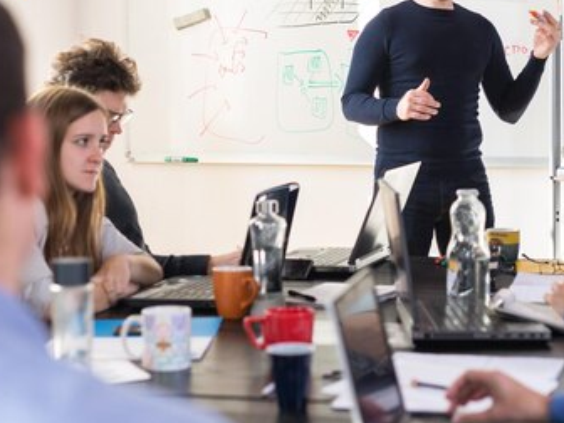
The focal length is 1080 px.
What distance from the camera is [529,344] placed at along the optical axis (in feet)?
5.97

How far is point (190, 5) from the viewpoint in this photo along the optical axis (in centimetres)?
437

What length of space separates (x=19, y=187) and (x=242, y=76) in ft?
12.1

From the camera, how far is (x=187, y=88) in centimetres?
440

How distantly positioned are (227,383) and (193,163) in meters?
2.84

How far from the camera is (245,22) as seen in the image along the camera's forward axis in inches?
169

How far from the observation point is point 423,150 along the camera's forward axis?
11.3 feet

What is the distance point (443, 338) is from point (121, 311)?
0.72m

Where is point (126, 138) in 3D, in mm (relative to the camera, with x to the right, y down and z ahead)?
(-636, -302, 4489)

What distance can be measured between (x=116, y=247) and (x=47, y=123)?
340mm

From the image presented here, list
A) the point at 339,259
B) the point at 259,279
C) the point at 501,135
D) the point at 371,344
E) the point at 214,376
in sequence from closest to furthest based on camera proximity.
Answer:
the point at 371,344 → the point at 214,376 → the point at 259,279 → the point at 339,259 → the point at 501,135

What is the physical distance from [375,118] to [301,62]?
92 cm

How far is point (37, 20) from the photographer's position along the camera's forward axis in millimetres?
4223

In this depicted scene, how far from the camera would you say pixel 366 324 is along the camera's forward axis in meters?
1.43

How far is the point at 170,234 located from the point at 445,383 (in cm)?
301

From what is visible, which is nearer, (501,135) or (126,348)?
(126,348)

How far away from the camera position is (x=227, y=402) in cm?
154

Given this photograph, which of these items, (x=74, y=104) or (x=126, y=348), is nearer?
(x=126, y=348)

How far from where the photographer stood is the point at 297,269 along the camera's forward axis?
104 inches

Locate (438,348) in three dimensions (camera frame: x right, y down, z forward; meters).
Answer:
(0.26, 0.23, 1.80)

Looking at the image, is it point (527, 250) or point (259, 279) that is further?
point (527, 250)

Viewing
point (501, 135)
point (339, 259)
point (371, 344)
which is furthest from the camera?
point (501, 135)

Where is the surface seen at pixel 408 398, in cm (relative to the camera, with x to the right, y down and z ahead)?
(17, 26, 149)
